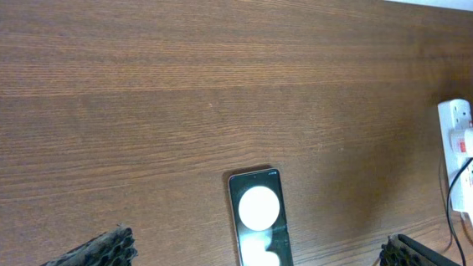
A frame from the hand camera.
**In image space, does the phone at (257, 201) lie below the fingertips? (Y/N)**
N

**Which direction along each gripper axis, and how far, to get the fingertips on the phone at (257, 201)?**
0.3 inches left; 5.5 inches down; 8.5 inches forward

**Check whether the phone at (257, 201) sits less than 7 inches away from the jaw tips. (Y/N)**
N

